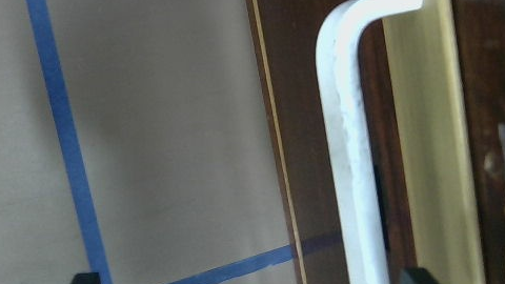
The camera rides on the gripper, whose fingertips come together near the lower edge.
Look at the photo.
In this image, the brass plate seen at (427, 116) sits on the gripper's right.
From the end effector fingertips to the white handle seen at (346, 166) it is 2.0 inches.
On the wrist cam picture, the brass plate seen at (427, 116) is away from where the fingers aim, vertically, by 2.1 inches up.
